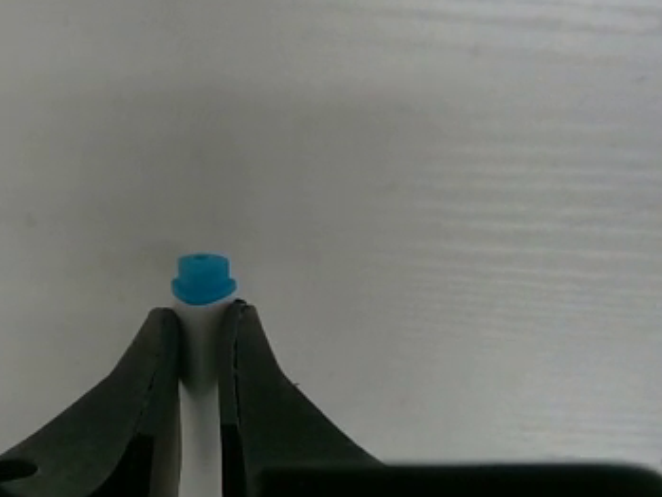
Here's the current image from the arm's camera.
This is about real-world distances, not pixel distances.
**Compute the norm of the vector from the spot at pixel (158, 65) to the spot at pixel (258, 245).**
4.8 cm

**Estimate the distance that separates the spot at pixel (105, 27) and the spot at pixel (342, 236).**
7.2 cm

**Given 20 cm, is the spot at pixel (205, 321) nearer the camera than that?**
Yes

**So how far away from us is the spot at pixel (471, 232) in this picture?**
17.3 cm

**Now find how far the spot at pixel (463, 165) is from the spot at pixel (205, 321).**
7.0 cm

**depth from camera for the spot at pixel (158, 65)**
16.6 cm

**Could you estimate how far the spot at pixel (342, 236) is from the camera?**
17.5 cm

